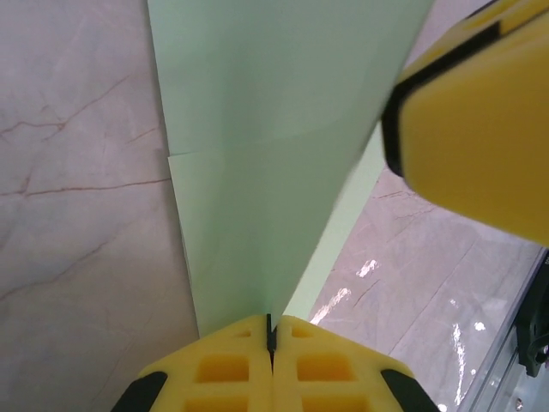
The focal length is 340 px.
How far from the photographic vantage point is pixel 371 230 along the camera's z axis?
13.2 centimetres

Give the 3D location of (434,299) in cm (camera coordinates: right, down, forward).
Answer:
(8.5, 4.8, 17.3)

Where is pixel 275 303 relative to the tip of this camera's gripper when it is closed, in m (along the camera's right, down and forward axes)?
(0.001, -0.006, 0.010)

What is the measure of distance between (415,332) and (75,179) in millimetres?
161

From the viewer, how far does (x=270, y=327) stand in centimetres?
8.1

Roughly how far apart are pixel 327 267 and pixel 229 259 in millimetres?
42

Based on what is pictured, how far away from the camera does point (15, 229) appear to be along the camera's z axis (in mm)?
60

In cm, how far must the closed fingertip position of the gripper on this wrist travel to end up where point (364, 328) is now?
5.8

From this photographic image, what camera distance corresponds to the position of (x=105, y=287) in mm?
71

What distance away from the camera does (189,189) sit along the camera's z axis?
81 millimetres

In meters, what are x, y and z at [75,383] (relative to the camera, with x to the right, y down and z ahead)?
(-0.040, 0.036, 0.069)

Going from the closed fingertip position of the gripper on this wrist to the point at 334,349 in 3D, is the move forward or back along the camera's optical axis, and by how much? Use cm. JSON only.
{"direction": "back", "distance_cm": 2.3}

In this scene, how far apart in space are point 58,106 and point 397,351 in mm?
159

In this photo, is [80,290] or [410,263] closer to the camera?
[80,290]

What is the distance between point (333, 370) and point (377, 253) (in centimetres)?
7.3

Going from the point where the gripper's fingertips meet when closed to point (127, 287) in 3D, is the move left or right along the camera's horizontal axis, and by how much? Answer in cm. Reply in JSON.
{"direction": "left", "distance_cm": 3.2}

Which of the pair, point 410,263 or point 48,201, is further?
point 410,263

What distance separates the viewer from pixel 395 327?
0.15 metres

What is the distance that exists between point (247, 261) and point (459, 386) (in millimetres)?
194

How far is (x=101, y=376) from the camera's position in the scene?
0.236ft

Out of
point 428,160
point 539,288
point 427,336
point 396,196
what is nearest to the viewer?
point 428,160

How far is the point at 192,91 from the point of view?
7.9 centimetres

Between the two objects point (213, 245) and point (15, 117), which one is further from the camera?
point (213, 245)

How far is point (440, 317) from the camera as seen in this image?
18.0 centimetres

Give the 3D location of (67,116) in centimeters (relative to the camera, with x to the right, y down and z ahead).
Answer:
(-3.9, -1.7, 6.4)

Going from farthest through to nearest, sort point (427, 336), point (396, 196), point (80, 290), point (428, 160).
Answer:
1. point (427, 336)
2. point (396, 196)
3. point (80, 290)
4. point (428, 160)
